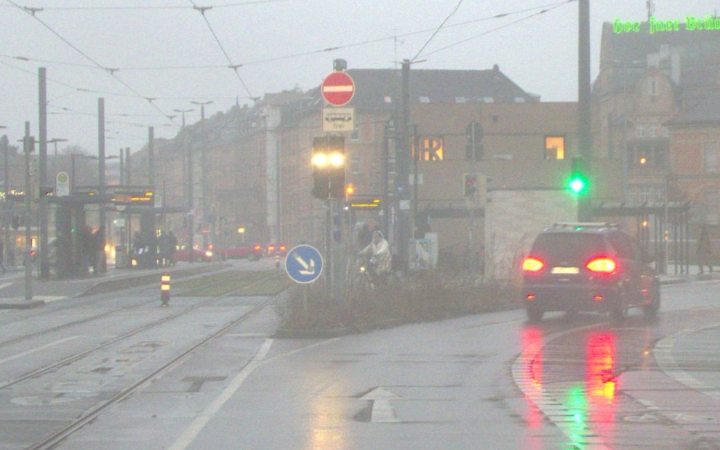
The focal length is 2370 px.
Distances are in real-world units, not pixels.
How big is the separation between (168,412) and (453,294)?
4.78 meters

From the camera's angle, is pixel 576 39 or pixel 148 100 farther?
pixel 576 39

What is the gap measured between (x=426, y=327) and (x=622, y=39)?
7.08m

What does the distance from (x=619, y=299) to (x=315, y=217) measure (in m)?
7.88

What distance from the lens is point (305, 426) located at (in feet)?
122

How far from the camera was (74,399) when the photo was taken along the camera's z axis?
121 ft

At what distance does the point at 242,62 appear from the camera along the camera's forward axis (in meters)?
41.3

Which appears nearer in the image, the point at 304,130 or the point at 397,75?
the point at 304,130

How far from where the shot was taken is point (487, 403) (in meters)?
37.0

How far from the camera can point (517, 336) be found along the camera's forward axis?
121 feet

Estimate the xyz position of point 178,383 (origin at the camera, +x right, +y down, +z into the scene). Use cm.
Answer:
(-283, 246, 3703)

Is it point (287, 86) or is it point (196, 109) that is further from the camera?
point (287, 86)

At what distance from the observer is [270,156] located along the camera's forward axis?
37272 mm

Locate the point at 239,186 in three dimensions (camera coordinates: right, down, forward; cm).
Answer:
(-189, -60, 3716)

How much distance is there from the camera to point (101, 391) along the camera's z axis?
36943 mm

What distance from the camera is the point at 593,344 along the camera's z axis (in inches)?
1457

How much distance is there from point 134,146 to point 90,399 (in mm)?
3957

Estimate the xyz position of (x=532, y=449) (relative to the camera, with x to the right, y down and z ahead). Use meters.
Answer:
(2.68, 3.49, 36.89)

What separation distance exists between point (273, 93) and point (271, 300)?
5.52 metres

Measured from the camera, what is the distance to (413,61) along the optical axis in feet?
136

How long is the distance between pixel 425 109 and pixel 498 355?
19.6ft
